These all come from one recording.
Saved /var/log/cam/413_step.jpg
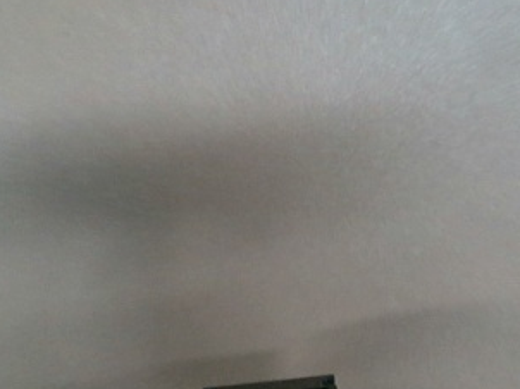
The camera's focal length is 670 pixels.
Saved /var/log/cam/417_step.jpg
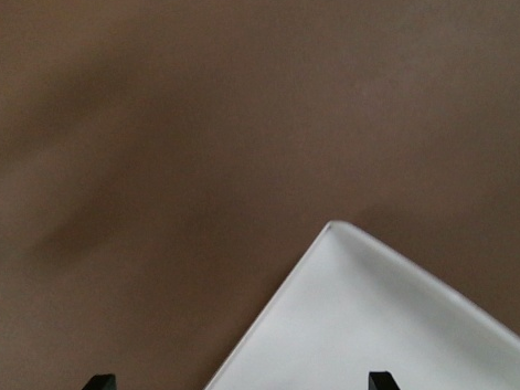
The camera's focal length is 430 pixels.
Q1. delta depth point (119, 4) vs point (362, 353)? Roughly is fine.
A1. 10 cm farther.

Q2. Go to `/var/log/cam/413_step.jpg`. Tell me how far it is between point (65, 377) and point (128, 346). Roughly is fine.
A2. It's about 2 cm.

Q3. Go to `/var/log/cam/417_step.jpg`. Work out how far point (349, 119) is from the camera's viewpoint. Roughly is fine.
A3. Its depth is about 36 cm.

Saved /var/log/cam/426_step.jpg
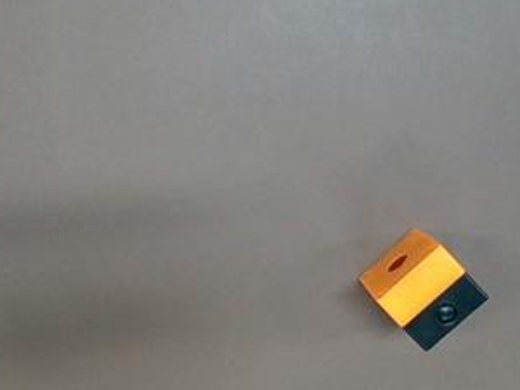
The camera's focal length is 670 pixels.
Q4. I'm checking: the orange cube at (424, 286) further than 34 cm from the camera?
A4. Yes.

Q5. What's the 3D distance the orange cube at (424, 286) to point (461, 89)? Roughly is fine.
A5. Estimated: 19 cm.

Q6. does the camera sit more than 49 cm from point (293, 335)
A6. Yes.

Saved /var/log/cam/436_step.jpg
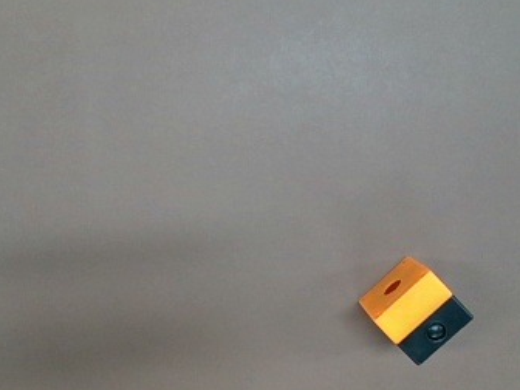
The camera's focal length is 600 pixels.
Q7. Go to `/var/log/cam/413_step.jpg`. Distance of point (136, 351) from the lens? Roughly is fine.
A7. I'd say 19 cm.

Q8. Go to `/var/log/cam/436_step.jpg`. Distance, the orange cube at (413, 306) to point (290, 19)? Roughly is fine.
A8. Around 30 cm.

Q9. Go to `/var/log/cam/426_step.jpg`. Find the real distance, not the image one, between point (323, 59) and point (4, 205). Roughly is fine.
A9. That's roughly 32 cm.

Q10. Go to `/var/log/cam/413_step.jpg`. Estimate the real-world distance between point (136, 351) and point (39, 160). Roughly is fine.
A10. 6 cm or so.

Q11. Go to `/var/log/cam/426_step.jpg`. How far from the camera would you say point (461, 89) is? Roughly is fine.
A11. That's 63 cm.

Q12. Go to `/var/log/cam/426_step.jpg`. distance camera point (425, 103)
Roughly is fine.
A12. I'd say 63 cm.

